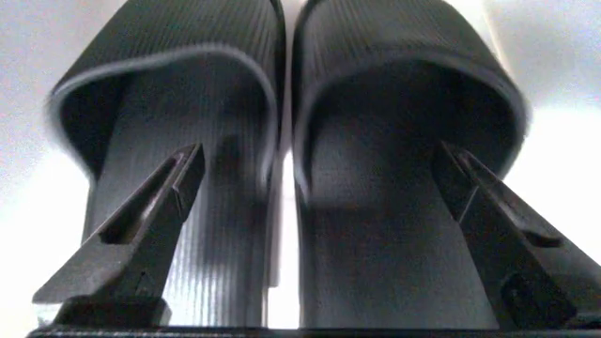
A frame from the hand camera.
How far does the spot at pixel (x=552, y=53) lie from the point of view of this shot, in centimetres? 19.4 centimetres.
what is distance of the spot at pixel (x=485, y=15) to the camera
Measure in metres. I'd say 0.225 metres.
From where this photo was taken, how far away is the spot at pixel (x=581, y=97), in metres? Estimated at 0.186 metres.
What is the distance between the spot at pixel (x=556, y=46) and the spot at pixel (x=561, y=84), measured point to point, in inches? Just about 1.0 inches.
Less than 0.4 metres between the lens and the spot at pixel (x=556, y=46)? Yes
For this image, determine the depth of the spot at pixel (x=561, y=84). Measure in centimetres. 19.2 centimetres, roughly.
